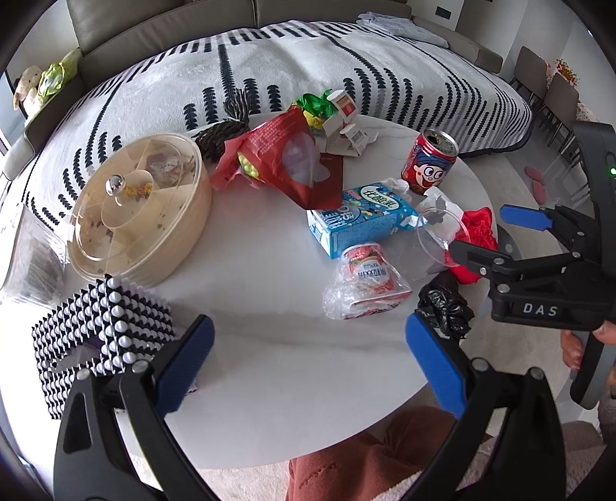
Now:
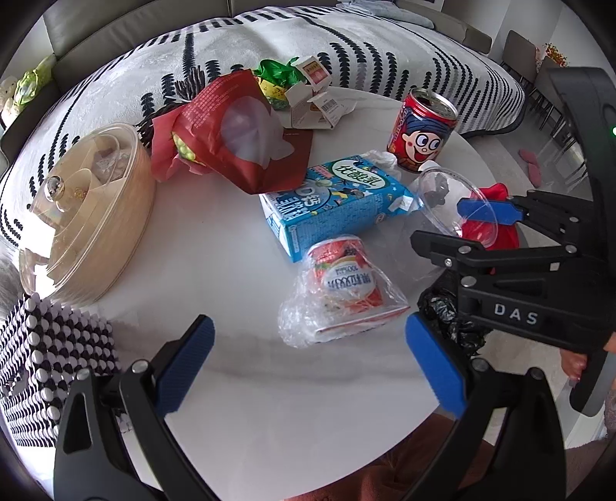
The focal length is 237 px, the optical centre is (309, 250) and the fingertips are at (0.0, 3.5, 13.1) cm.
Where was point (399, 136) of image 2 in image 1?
[411, 166]
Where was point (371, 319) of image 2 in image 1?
[387, 297]
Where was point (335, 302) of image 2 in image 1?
[364, 286]
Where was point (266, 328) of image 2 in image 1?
[308, 307]
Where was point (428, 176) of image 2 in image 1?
[431, 200]
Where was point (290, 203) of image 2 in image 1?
[333, 216]
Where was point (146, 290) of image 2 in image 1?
[206, 277]
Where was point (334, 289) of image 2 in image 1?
[362, 277]
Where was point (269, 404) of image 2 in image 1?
[307, 366]
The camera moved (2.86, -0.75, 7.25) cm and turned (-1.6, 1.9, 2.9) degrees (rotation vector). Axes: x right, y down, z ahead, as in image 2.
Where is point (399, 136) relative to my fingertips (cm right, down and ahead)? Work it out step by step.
Same point in image 1: (411, 166)
Lens distortion: too large to triangulate
Depth ≈ 23.3 cm
Right of the camera ≈ 10.2 cm
Down from the camera ≈ -12.9 cm
From the fingertips = (right, down, depth) − fingertips = (10.2, -12.9, 23.3) − (0.0, 3.5, 13.1) = (10.2, -16.4, 10.2) cm
Between the fingers? no
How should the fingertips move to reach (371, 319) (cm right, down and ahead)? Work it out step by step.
Same point in image 1: (387, 297)
Lens distortion: small
Corrected for the turn = (387, 297) rotated by (1.6, -1.9, -2.9) degrees = (380, 286)
Shift in y = 286 − 319 = -33 px
Pixels from centre = 286 − 250 = 36 px
Depth = (focal length × move down − pixels from centre × move ahead) ÷ shift = (237 × (-0.75) − 36 × 7.25) ÷ (-33) = (-177.75 − 261) ÷ (-33) = -438.75 ÷ (-33) = 13.3 cm
Right of the camera ≈ 3.7 cm
Down from the camera ≈ 4.1 cm
From the fingertips = (right, down, depth) − fingertips = (3.7, 4.1, 13.3) − (0.0, 3.5, 13.1) = (3.7, 0.6, 0.2) cm
Between the fingers? maybe
